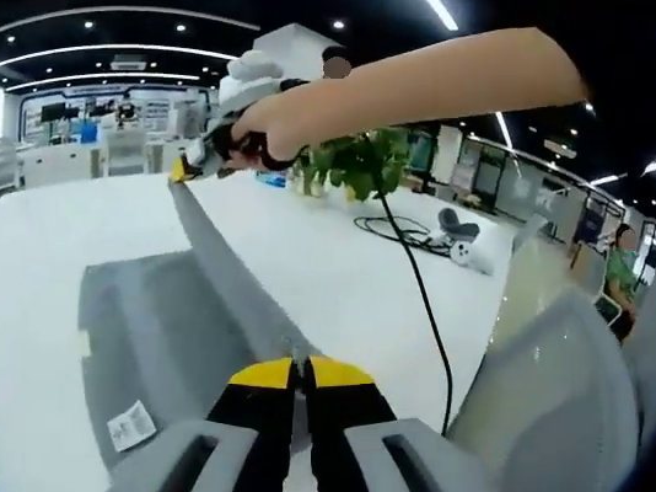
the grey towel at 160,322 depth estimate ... 25 centimeters
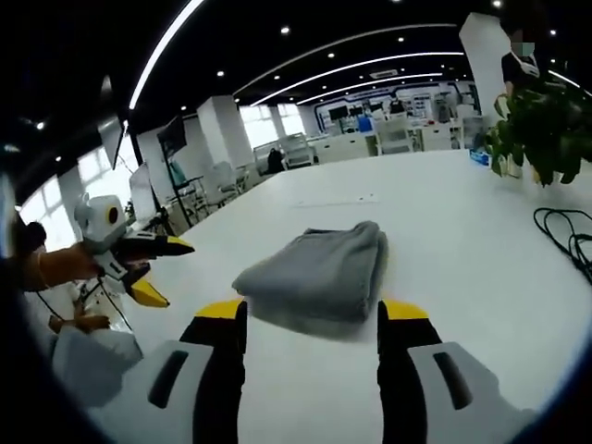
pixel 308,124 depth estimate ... 582 centimeters
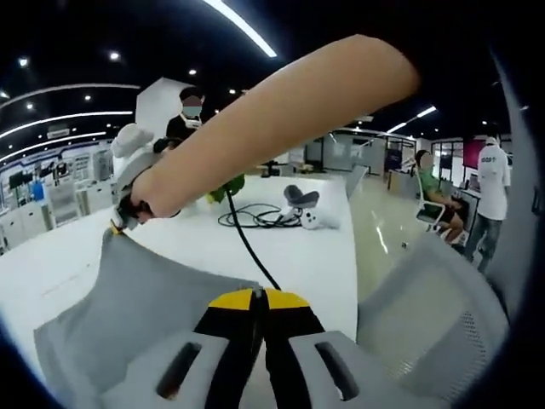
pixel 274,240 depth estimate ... 50 centimeters
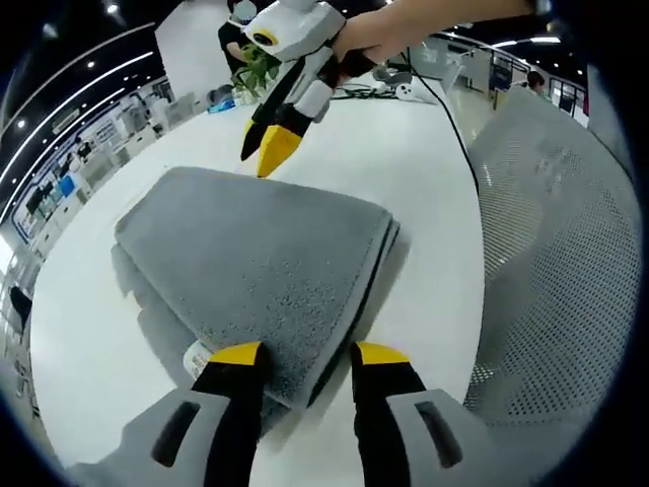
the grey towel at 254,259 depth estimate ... 16 centimeters
